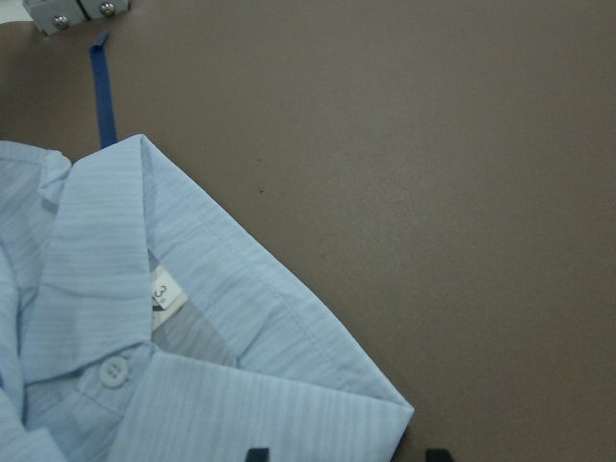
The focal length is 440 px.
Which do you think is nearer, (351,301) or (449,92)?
(351,301)

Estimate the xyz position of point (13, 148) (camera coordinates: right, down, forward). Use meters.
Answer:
(-0.177, -0.048, 0.266)

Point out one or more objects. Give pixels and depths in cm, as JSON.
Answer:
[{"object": "collar", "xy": [91, 242], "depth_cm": 22.2}]

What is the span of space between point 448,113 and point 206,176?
13.9cm

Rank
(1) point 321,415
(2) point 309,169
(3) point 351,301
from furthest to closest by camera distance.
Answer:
(2) point 309,169 > (3) point 351,301 > (1) point 321,415

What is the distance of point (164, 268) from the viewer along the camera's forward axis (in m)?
0.213

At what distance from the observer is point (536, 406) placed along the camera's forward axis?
0.552ft

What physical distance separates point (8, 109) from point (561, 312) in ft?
1.099

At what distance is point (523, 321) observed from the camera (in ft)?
0.609

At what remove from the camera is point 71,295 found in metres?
0.210

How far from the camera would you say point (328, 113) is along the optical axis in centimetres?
25.8

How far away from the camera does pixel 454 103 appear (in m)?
0.253

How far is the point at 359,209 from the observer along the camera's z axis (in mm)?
222

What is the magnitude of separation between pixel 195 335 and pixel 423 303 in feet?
0.330

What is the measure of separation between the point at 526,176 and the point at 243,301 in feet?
0.497

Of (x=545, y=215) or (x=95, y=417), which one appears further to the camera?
(x=545, y=215)

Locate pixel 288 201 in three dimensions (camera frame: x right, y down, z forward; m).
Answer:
(-0.011, -0.014, 0.229)

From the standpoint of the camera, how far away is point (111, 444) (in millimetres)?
176
